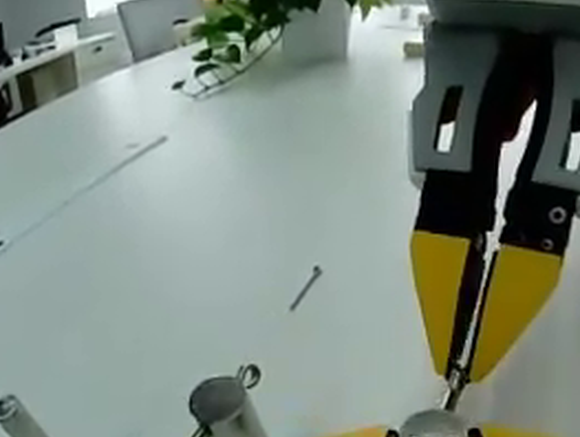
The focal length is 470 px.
Q: Depth of the loose cotter pin near x=309, y=290 from the viewer? No need to be exact.
A: The depth is 28 cm.
Q: How long would a straight line from the spot at pixel x=47, y=314 to the loose cotter pin near x=309, y=290 be? No need to be exact.
A: They're about 19 cm apart.
Q: I'd like the distance from the camera to the spot at pixel x=415, y=140. No need to be exact.
A: Looks like 16 cm.
Q: For the spot at pixel x=135, y=38 and the spot at pixel x=113, y=219, whose distance to the camera is larger?
A: The spot at pixel x=135, y=38 is the farther one.
